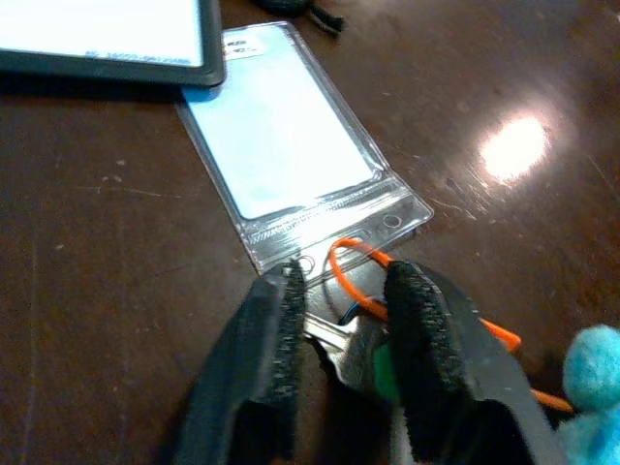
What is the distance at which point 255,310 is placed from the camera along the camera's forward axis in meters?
0.083

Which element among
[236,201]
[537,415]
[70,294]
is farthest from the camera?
[236,201]

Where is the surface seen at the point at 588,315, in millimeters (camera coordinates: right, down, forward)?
(103, 32, 146)

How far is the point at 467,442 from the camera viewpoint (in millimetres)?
71

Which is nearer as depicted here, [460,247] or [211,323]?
[211,323]

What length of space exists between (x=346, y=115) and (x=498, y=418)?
0.411ft

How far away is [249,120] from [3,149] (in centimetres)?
7.7

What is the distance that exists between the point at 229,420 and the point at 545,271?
0.449 ft

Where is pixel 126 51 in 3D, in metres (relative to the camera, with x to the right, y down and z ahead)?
(-0.064, -0.061, 0.135)

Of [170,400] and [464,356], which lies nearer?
[464,356]

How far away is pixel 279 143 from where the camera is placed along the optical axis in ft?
0.478

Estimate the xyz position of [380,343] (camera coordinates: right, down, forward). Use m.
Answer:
(0.020, 0.034, 0.115)

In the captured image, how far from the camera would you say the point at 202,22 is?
0.150m

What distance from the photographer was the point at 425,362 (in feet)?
0.251

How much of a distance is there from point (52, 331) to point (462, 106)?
0.183m

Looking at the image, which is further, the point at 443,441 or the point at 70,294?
the point at 70,294

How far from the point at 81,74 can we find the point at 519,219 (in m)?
0.170

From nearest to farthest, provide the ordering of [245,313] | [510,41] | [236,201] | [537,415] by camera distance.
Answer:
[537,415]
[245,313]
[236,201]
[510,41]

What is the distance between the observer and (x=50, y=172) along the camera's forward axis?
117 millimetres

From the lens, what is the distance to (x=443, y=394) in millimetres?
68

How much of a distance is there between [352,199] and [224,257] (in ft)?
0.169

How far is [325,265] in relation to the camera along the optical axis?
4.98 inches

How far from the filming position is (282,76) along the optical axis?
0.163 meters
